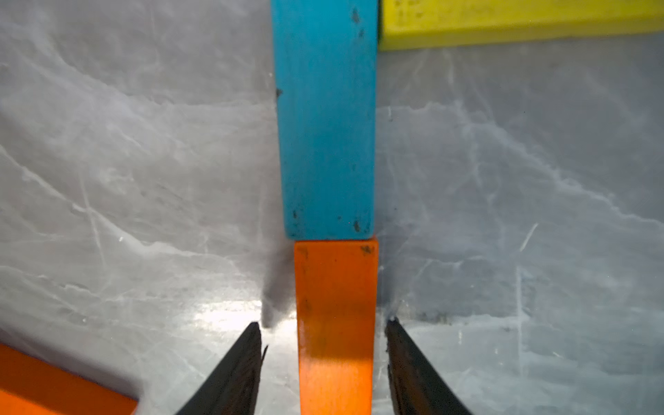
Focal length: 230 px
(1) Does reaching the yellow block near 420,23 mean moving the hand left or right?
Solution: right
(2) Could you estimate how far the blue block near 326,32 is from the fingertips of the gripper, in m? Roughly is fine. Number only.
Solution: 0.10
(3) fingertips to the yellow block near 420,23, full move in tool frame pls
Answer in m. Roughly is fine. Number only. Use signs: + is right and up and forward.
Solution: (0.03, 0.10, 0.02)
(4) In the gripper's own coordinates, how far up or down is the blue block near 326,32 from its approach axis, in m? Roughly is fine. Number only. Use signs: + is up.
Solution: 0.10
